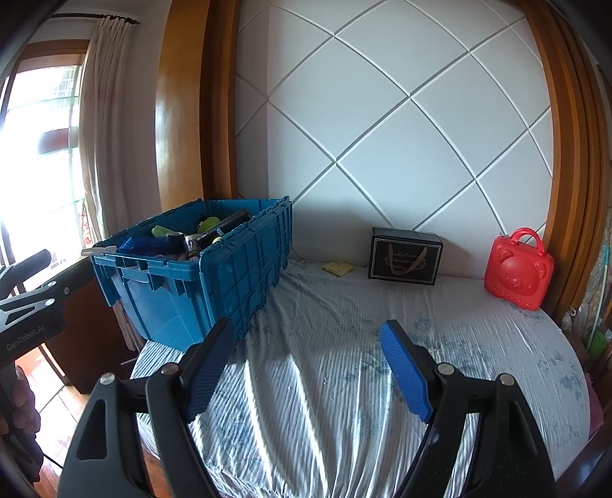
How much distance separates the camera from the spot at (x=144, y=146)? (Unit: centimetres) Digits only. 110.3
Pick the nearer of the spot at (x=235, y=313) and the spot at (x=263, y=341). spot at (x=235, y=313)
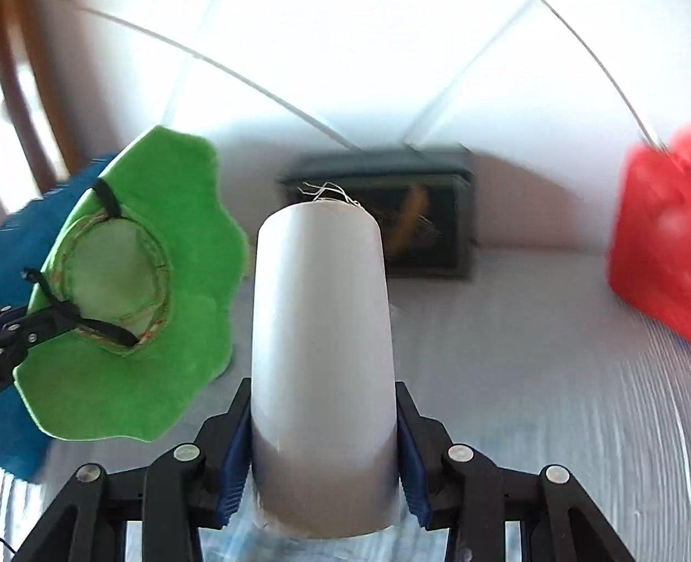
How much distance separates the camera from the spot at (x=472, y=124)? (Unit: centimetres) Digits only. 49.1
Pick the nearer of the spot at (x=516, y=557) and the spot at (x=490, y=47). spot at (x=516, y=557)
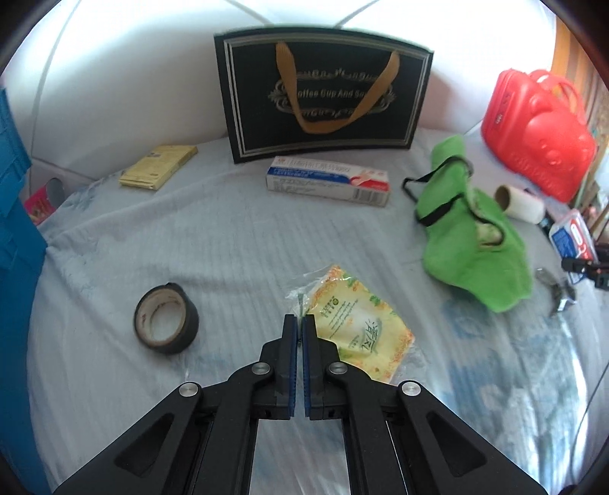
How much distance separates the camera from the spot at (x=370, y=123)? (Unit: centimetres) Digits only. 27.1
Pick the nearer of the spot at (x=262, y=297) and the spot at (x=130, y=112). spot at (x=262, y=297)
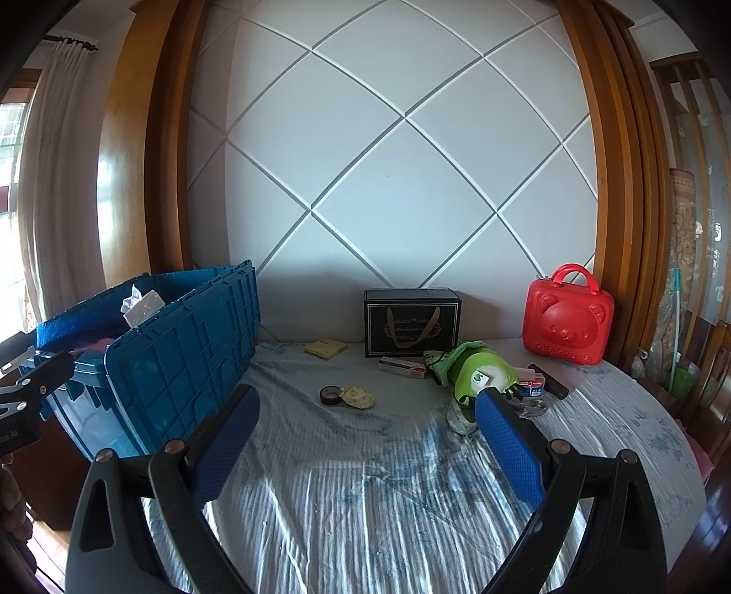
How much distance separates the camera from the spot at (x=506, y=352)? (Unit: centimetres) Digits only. 81.7
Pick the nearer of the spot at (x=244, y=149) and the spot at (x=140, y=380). spot at (x=140, y=380)
